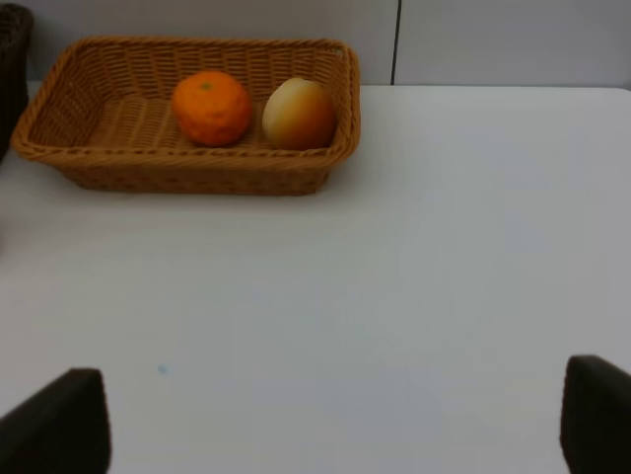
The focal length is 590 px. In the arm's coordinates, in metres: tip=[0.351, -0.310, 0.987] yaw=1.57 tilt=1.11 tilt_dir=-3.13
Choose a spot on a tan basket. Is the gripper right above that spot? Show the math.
Tan basket: at (186, 177)
Going straight down, the gripper lands: below the image
Gap right in the image ≈ -0.125 m
Gap up in the image ≈ 0.335 m
Image right, in the arm's axes = (cos(yaw), sin(yaw)) = (cos(1.57), sin(1.57)) = (0.001, 1.000)
Image up, in the arm's axes = (-sin(yaw), cos(yaw)) = (-1.000, 0.001)
Move = gap right × image right + gap up × image up = -0.125 × (0.001, 1.000) + 0.335 × (-1.000, 0.001) = (-0.335, -0.125) m
New position = tip + move = (0.351, -0.310) + (-0.335, -0.125) = (0.016, -0.435) m
Distance to move = √((-0.335)² + (-0.125)²) = 0.358 m
Lined up (within 0.02 m)? 0.358 ≥ 0.02, so no
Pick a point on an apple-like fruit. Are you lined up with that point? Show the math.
Apple-like fruit: at (299, 114)
Going straight down, the gripper lands: below the image
Gap right in the image ≈ -0.023 m
Gap up in the image ≈ 0.373 m
Image right, in the arm's axes = (cos(yaw), sin(yaw)) = (cos(1.57), sin(1.57)) = (0.001, 1.000)
Image up, in the arm's axes = (-sin(yaw), cos(yaw)) = (-1.000, 0.001)
Move = gap right × image right + gap up × image up = -0.023 × (0.001, 1.000) + 0.373 × (-1.000, 0.001) = (-0.373, -0.023) m
New position = tip + move = (0.351, -0.310) + (-0.373, -0.023) = (-0.022, -0.333) m
Distance to move = √((-0.373)² + (-0.023)²) = 0.374 m
Lined up (within 0.02 m)? 0.374 ≥ 0.02, so no
